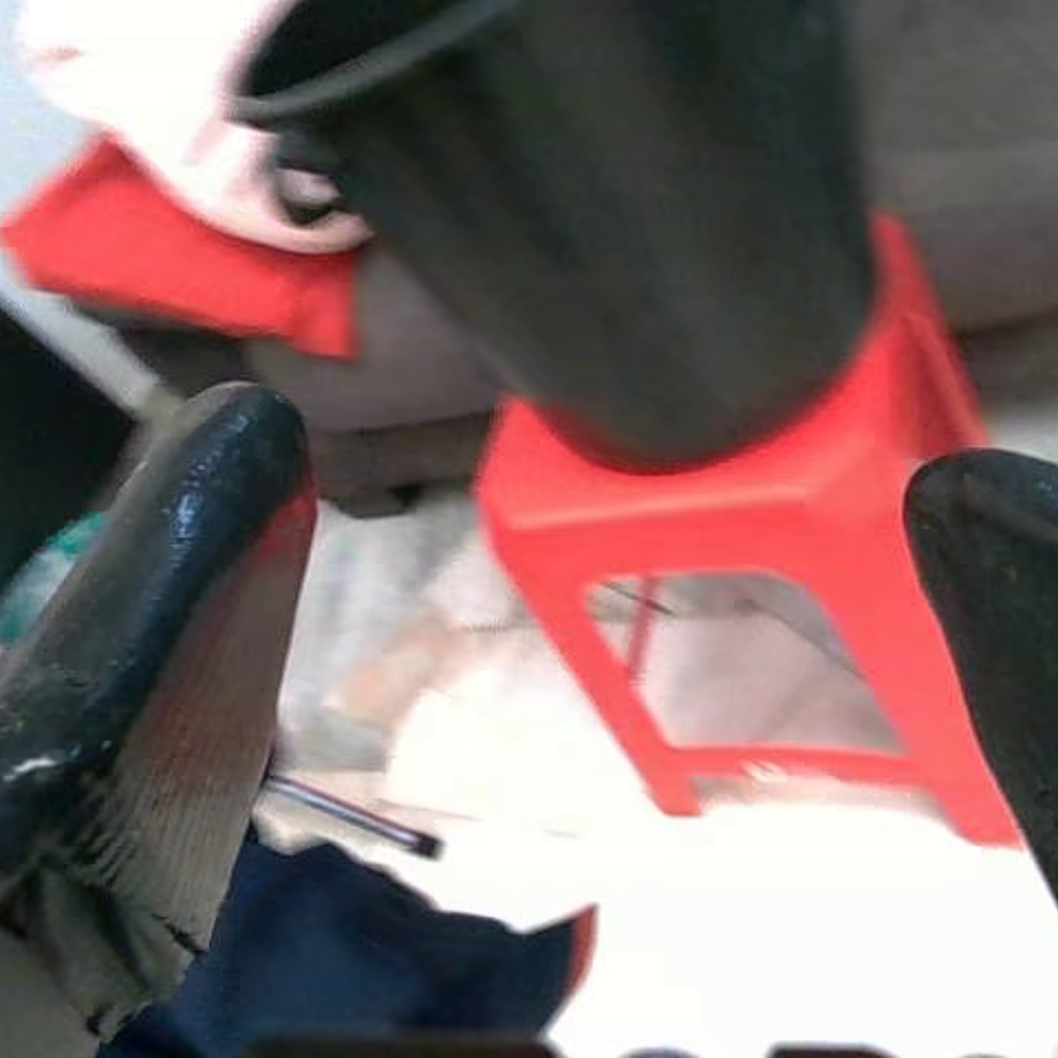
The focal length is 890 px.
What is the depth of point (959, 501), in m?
0.088
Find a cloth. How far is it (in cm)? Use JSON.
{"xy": [98, 236], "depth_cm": 87.4}
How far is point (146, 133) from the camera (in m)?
0.763
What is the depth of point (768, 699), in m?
0.877
